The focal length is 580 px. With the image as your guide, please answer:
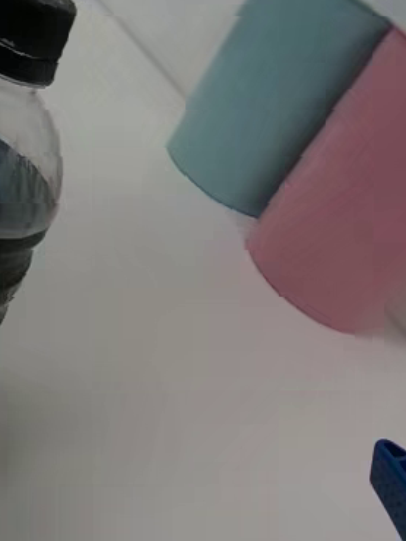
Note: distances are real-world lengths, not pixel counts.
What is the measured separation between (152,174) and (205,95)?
4.06 inches

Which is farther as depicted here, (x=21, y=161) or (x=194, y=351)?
(x=194, y=351)

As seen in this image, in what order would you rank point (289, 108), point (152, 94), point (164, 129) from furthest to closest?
1. point (152, 94)
2. point (164, 129)
3. point (289, 108)

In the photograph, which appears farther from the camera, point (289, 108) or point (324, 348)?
point (289, 108)

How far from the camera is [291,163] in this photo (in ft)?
1.92

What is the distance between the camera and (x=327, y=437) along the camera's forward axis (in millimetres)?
397

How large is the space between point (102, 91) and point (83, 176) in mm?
219

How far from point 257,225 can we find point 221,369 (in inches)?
8.06

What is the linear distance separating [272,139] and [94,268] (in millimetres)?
253

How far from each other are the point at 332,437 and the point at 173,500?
15.5cm

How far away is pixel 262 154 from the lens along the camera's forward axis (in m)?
0.58

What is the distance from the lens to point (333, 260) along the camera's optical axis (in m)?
0.50

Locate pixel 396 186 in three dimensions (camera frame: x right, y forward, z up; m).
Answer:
(0.150, 0.464, 0.065)

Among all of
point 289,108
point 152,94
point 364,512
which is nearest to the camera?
point 364,512

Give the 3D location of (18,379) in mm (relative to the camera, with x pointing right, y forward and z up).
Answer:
(-96, 290, -57)

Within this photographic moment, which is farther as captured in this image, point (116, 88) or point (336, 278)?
point (116, 88)

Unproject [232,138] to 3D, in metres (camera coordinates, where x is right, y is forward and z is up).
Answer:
(0.029, 0.578, 0.130)

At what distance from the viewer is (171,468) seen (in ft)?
0.99

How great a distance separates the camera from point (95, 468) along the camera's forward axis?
0.899 feet

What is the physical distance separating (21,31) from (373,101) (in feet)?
1.20

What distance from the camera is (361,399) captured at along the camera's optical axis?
1.506 feet

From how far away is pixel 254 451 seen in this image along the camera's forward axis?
13.67 inches

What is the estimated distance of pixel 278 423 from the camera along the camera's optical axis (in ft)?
1.25
